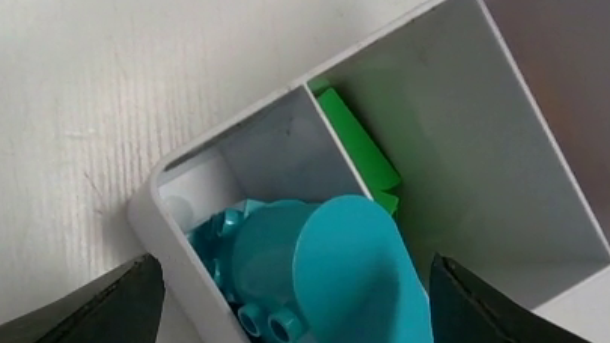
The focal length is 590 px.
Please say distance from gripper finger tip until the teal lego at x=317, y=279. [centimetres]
0.6

